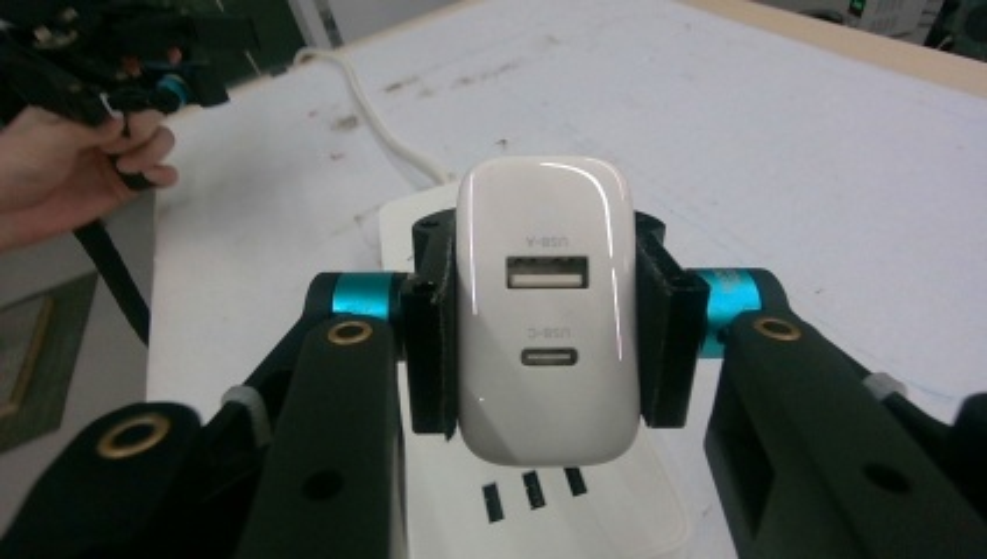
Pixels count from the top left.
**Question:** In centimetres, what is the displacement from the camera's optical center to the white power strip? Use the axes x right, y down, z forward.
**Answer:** (3.8, 7.4, 15.5)

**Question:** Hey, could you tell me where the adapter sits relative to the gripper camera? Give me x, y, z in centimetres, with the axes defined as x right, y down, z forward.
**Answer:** (1.1, 2.4, 9.5)

